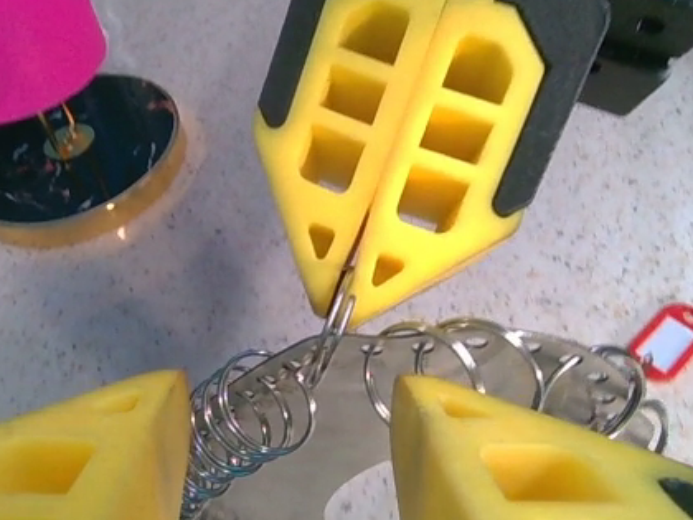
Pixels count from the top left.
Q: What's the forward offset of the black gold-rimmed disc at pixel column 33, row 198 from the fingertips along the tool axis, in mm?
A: Roughly 283 mm
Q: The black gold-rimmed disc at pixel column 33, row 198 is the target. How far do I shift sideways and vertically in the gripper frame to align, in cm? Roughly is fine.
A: Left by 16 cm / down by 13 cm
